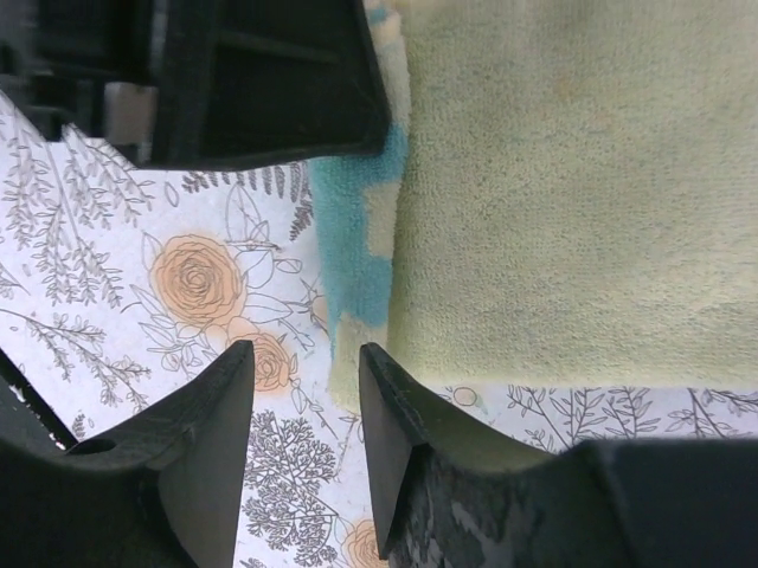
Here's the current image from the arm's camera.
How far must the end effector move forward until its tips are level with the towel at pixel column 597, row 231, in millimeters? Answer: 26 mm.
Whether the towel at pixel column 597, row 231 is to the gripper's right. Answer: Yes.
